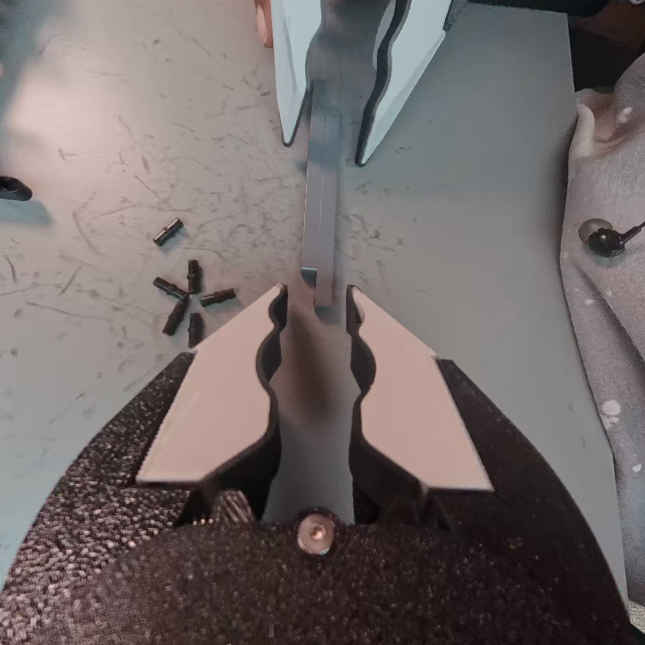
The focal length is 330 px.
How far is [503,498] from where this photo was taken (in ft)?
0.201

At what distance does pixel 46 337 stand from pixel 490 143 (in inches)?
10.38

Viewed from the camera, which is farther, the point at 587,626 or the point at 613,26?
the point at 613,26

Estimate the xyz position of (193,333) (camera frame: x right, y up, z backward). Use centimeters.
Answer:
(-5.9, -0.5, -14.5)

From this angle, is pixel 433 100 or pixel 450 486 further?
pixel 433 100

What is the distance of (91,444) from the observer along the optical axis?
6.8 cm

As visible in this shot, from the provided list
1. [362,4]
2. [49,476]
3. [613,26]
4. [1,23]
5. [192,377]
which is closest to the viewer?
[192,377]

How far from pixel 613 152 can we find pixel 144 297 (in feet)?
0.849

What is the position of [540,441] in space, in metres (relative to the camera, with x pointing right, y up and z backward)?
(0.111, -0.061, -0.169)

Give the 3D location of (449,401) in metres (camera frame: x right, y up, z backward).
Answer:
(0.031, -0.020, -0.081)

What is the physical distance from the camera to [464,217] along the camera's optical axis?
0.192 metres

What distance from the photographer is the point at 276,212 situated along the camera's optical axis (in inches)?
6.73

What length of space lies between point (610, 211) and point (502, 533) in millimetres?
189

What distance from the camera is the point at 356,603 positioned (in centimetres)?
4.4

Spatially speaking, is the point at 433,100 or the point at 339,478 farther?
the point at 433,100

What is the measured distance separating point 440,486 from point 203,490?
4.6cm

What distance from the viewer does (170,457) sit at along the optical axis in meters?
0.066

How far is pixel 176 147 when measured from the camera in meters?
0.169

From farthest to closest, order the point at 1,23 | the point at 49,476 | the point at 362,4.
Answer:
the point at 362,4 → the point at 1,23 → the point at 49,476

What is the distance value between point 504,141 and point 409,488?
0.230 meters

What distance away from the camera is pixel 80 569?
50mm

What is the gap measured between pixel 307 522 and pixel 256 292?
11.9cm

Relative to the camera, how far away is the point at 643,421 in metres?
0.165
